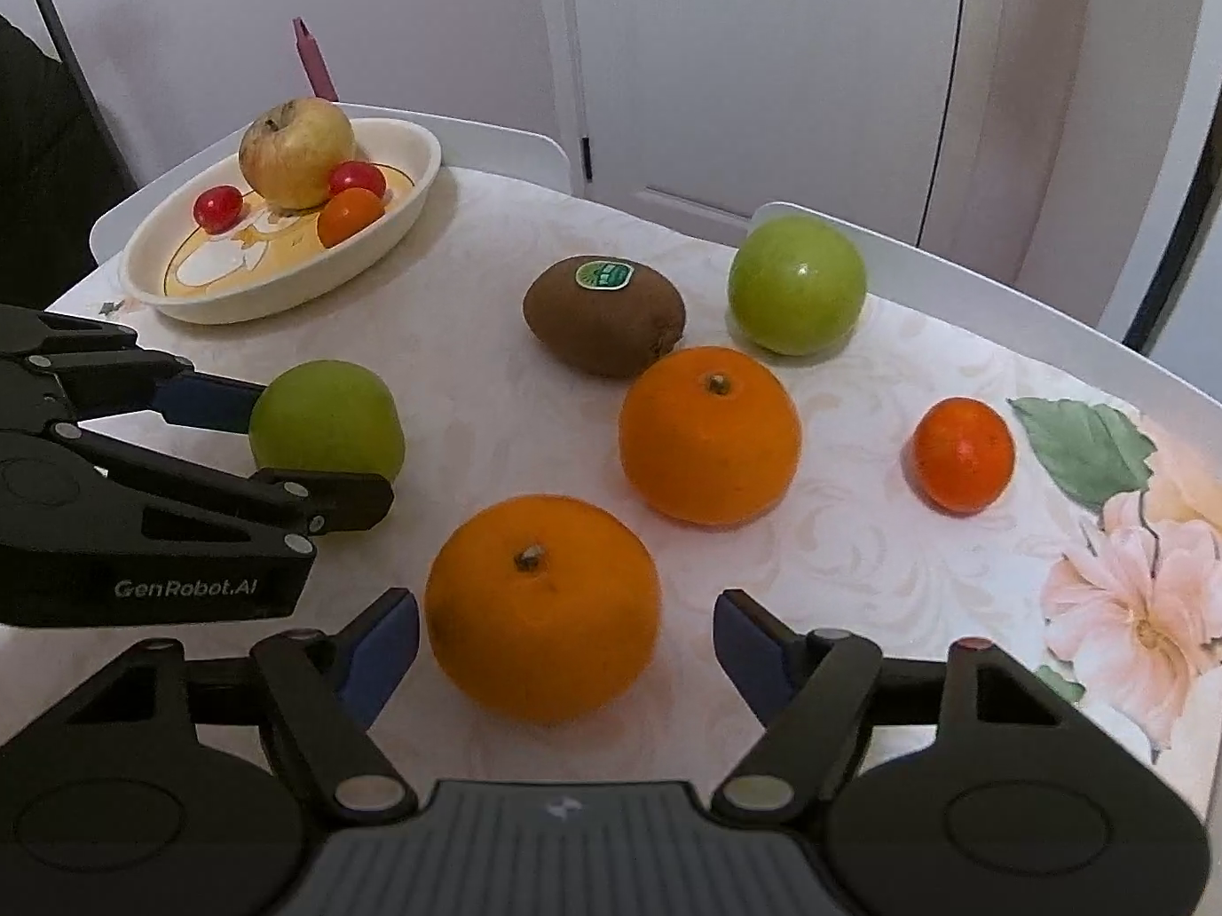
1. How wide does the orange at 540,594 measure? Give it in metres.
Probably around 0.059 m.
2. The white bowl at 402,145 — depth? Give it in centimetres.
Estimated at 38.1 cm.
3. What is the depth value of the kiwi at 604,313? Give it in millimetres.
Close to 237 mm.
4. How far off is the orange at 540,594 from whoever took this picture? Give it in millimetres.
It's 150 mm away.
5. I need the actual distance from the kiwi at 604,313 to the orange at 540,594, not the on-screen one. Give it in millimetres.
121 mm or so.
